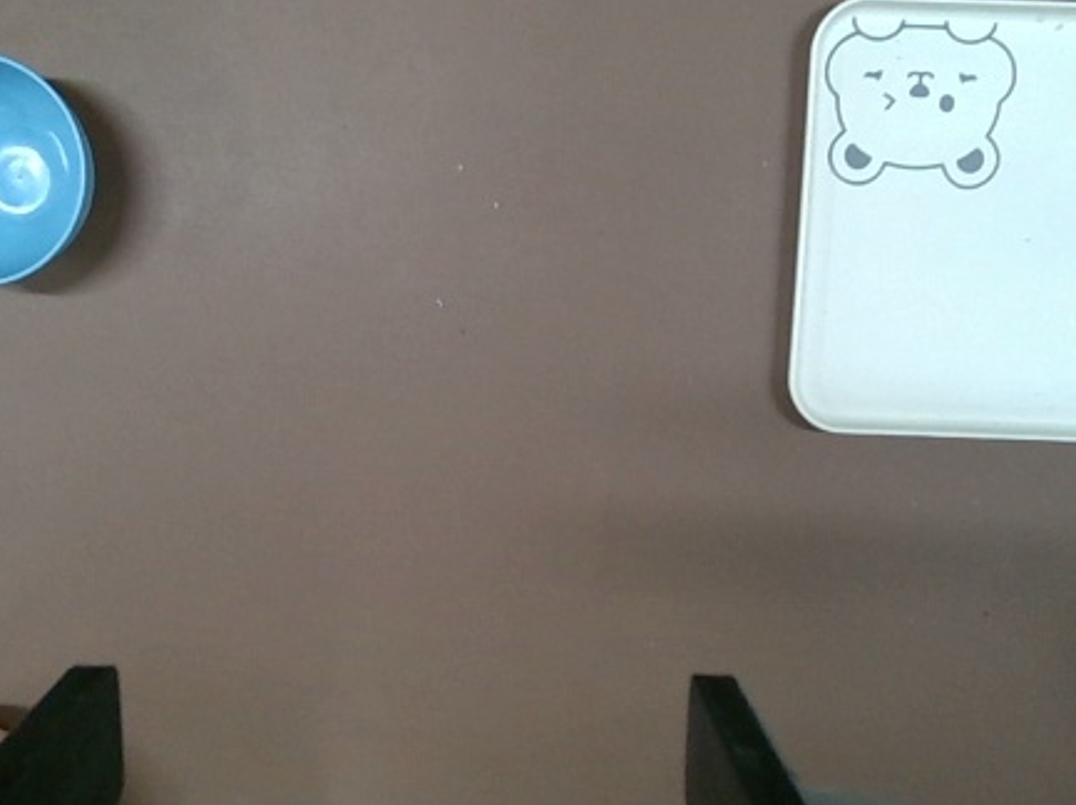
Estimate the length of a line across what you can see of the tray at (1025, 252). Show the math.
True size: about 26.7 cm
Edge pixels: (1021, 437), (1035, 2)
Size in pixels = sqrt((1035 - 1021)^2 + (437 - 2)^2) = 435 px
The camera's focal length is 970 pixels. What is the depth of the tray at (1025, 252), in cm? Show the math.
Distance from the camera = focal length * true size / size in pixels = 970 * 26.7 / 435 = 59.5 cm
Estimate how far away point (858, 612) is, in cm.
62.3
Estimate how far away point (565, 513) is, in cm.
62.2
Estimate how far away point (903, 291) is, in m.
0.60
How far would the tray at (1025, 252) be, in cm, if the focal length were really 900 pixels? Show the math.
Distance from the camera = focal length * true size / size in pixels = 900 * 26.7 / 435 = 55.2 cm
